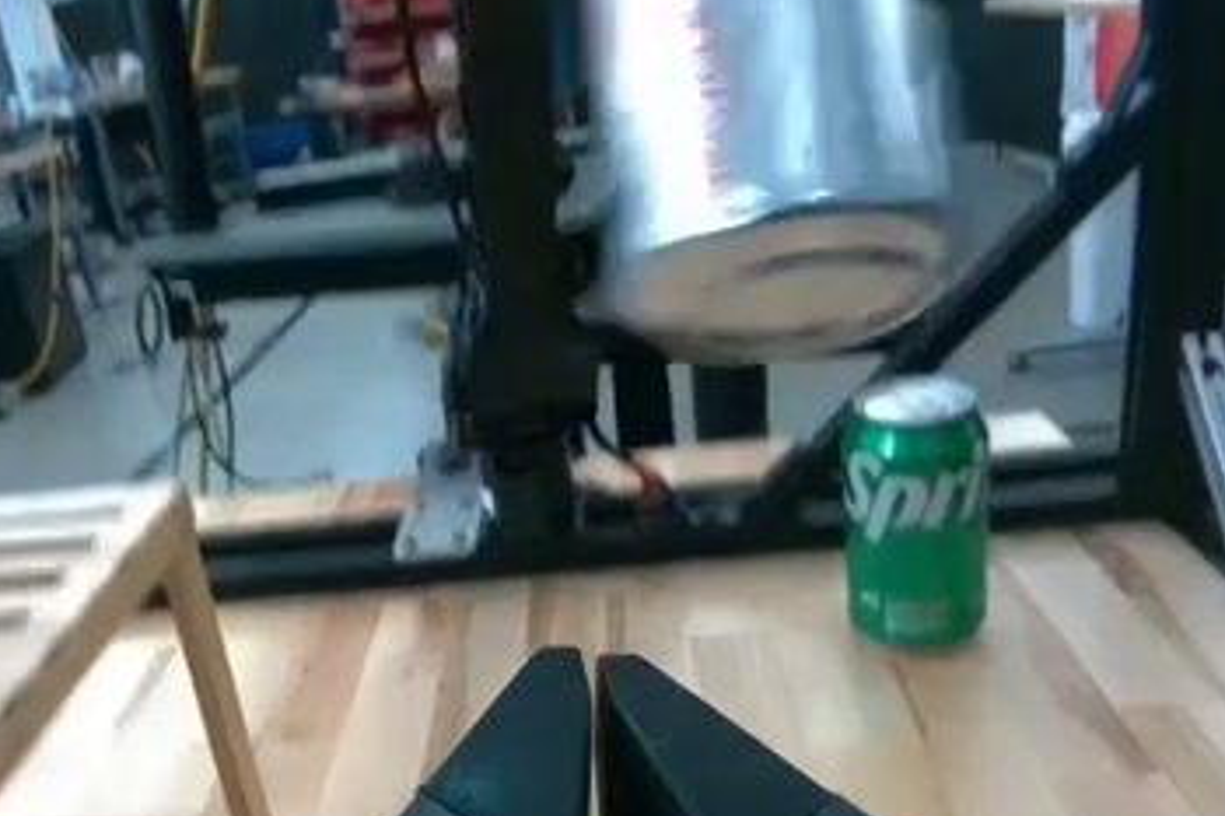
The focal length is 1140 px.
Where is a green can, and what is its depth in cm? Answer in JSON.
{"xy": [918, 516], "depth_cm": 51.9}
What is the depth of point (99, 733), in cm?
58.9
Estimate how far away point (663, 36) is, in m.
0.203
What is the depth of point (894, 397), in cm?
53.3
